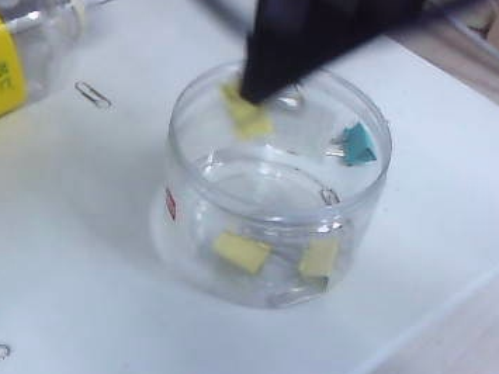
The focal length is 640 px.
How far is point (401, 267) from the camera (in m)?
0.32
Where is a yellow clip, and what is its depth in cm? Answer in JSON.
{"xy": [242, 252], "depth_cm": 30.5}
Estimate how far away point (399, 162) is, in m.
0.37
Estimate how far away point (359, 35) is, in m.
0.20
